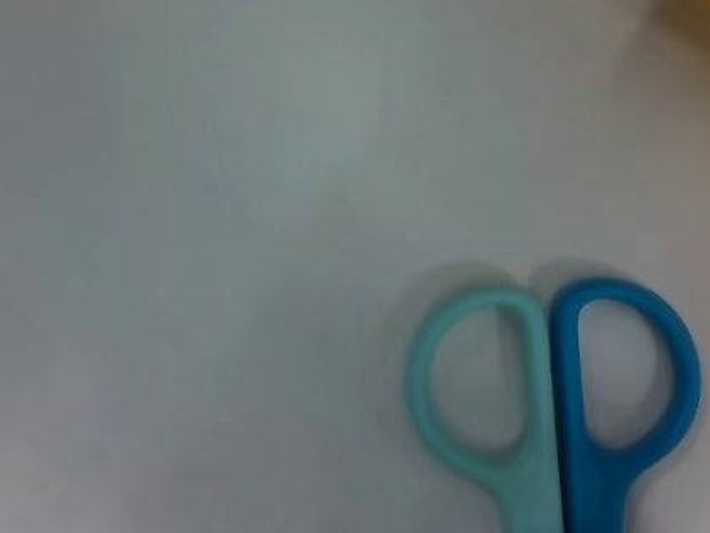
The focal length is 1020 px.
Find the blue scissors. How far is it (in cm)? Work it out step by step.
Pixel: (560, 488)
Edges: (413, 418), (693, 418)
Span in the image = 693 − 413 = 280 px
True span ≈ 4.9 cm
Depth = focal length × true span ÷ span in the image = 1020 × 4.9 ÷ 280 = 17.9 cm
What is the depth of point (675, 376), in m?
0.186
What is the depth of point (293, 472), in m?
0.184
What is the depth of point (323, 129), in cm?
19.2
